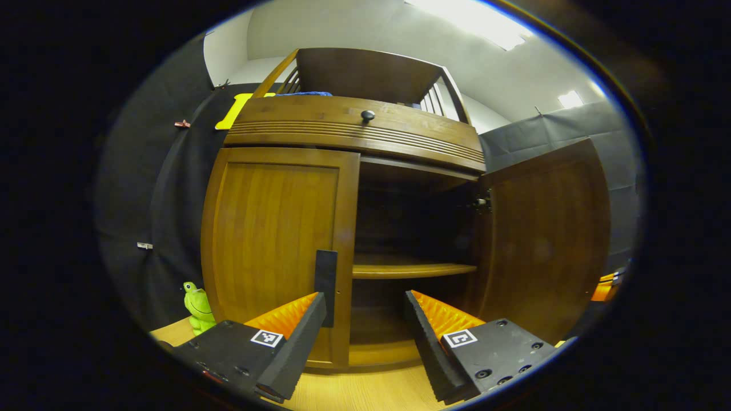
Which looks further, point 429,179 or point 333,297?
point 429,179

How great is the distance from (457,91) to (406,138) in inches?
15.14

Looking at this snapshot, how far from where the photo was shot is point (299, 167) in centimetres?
27.8

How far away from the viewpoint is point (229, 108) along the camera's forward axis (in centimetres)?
66.2

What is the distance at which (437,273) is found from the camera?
11.75 inches

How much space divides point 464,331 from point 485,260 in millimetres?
300

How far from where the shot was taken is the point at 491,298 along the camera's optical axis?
0.243 metres

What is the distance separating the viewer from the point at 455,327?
76 mm

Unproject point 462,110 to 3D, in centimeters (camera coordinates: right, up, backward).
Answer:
(28.7, 32.0, -39.9)

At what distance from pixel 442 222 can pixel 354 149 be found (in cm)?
35.3

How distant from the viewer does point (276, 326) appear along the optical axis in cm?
8.0

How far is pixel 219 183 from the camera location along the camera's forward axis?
248 mm

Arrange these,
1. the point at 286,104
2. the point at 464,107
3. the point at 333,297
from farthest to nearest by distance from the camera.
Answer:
the point at 464,107
the point at 286,104
the point at 333,297

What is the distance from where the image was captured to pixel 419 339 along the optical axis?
0.081 meters

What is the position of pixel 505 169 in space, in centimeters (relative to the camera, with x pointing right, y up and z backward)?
(26.6, 8.1, -25.9)

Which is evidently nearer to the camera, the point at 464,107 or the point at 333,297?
the point at 333,297

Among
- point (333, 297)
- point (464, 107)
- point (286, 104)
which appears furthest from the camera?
point (464, 107)

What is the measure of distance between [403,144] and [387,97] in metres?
0.615

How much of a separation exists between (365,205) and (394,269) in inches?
14.72

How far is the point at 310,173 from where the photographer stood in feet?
0.919

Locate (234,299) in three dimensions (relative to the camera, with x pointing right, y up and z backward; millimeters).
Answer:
(-228, -185, -225)

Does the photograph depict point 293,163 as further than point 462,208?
No

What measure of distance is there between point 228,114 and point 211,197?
32.84 inches
